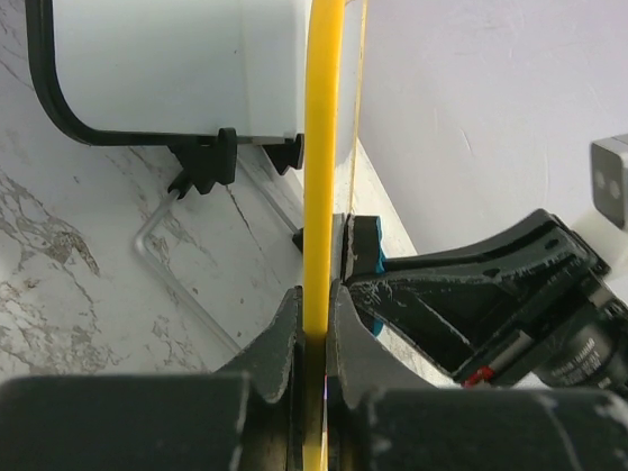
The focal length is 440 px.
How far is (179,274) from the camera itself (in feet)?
0.757

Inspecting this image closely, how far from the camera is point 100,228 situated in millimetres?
198

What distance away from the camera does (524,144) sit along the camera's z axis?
76.3 cm

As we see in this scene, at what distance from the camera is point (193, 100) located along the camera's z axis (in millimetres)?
218

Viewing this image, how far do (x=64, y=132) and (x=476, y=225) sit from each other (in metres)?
0.784

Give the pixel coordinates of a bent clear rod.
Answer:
[184, 292]

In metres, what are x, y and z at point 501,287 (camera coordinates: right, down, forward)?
(0.098, 0.027, 0.226)

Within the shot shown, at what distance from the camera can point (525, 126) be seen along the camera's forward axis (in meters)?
0.755

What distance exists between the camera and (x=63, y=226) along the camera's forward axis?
0.182 m

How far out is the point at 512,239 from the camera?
0.810 ft

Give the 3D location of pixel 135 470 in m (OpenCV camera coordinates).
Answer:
(-0.013, 0.017, 0.031)

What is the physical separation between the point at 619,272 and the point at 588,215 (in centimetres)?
4.7

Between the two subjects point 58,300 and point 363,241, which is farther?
point 363,241

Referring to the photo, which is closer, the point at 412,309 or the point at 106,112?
the point at 106,112

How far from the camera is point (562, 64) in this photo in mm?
710

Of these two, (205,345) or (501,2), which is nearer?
(205,345)

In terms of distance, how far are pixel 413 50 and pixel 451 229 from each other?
33.4 cm

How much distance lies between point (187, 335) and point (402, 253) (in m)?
0.537
